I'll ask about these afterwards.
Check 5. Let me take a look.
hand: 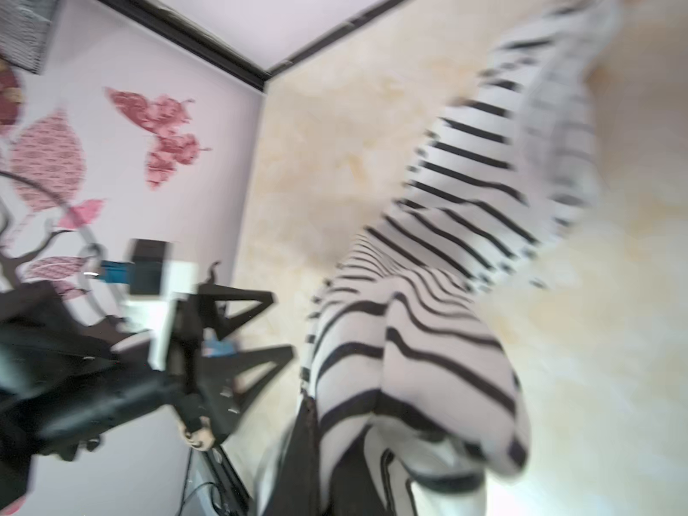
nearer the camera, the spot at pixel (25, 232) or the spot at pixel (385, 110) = spot at pixel (385, 110)
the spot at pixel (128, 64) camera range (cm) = 48.0
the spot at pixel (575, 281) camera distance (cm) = 22.0
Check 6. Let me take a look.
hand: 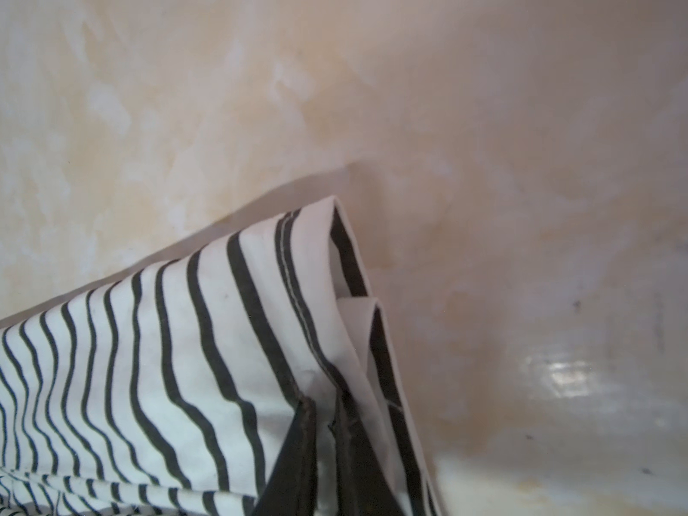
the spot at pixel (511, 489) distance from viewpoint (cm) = 9.0
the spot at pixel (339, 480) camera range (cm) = 7.2
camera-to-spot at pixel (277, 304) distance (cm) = 9.3
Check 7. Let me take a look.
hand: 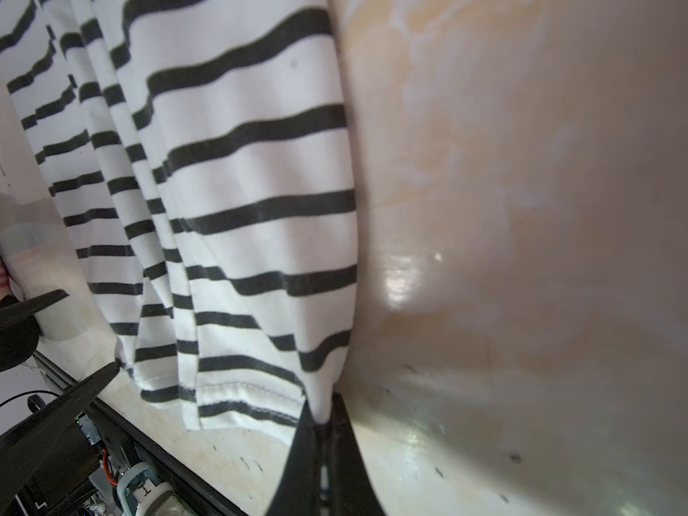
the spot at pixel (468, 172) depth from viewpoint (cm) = 6.3
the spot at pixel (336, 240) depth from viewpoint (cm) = 7.8
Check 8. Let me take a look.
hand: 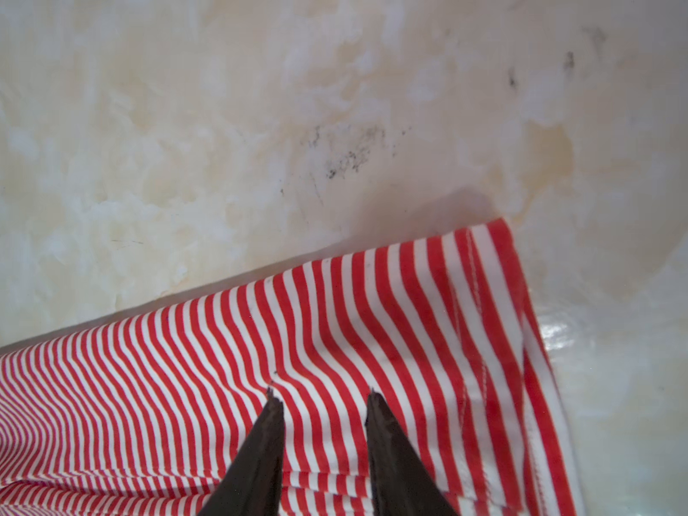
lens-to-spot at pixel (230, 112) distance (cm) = 11.9
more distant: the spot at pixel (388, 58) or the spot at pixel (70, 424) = spot at pixel (70, 424)
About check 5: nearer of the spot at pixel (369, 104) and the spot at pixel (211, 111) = spot at pixel (369, 104)
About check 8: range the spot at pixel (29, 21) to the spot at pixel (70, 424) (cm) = 22.9
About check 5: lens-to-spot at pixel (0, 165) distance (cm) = 39.4
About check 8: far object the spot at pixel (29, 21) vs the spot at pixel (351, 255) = spot at pixel (29, 21)
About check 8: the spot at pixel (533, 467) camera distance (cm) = 11.3
